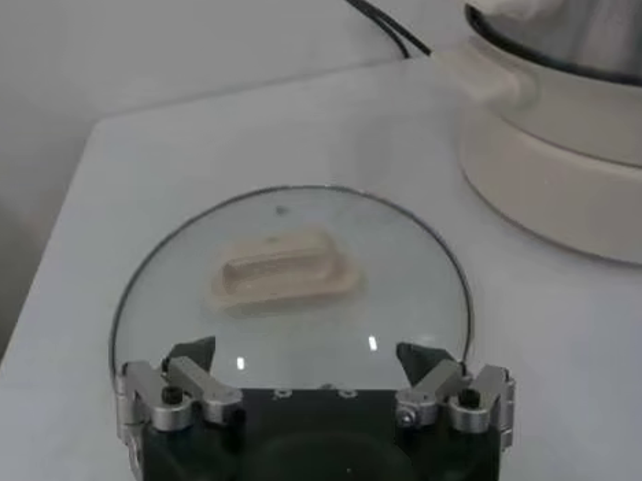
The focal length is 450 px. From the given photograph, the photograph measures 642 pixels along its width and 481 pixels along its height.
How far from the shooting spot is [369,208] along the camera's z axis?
0.429 meters

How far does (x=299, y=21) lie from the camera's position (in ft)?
1.928

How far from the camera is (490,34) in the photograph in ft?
1.105

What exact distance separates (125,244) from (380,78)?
0.397 meters

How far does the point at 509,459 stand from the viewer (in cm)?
27.7

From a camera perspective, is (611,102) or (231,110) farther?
(231,110)

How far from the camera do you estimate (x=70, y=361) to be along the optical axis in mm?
343

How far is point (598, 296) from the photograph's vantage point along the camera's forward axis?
0.348 meters

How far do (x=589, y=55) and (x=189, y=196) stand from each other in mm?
360

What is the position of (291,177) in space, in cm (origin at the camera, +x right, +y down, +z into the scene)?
(-3.2, -6.7, 47.9)

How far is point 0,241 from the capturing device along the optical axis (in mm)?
706

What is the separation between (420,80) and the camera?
1.977ft

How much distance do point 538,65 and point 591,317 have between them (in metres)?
0.179

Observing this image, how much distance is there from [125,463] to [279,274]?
0.164m

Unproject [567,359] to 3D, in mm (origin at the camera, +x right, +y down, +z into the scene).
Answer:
(164, 80, 316)

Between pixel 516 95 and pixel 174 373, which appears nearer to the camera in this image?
pixel 174 373

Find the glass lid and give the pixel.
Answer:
(393, 282)

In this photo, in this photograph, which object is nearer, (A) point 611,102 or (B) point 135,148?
(A) point 611,102
